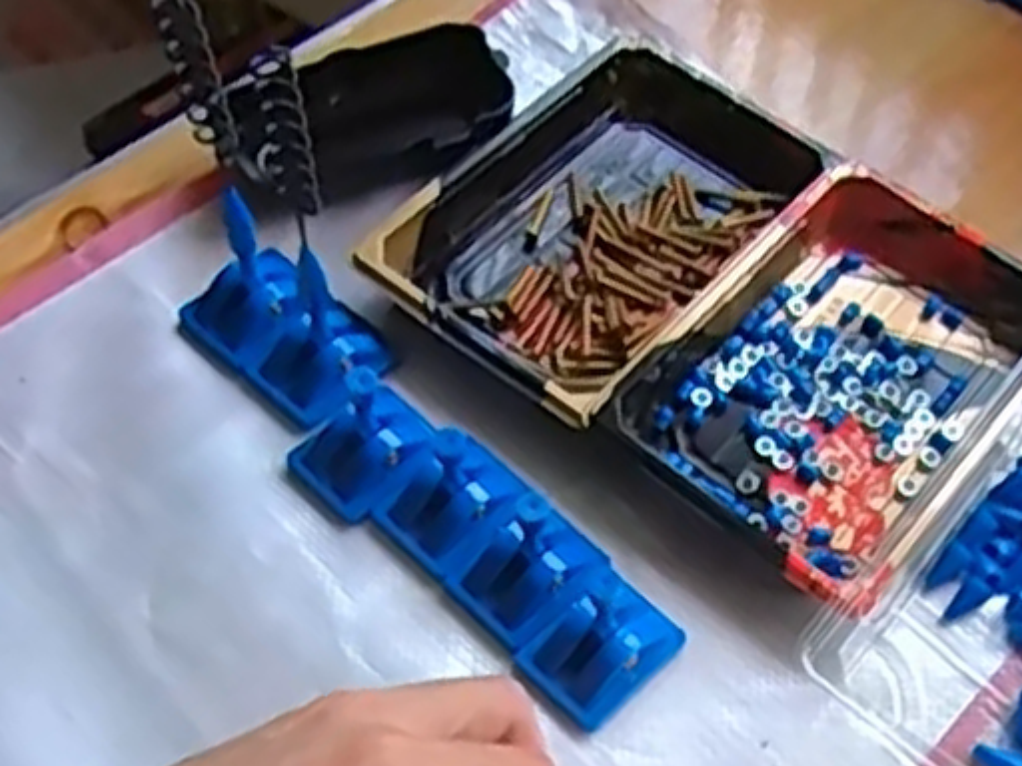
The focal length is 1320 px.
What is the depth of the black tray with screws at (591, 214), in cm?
49.0
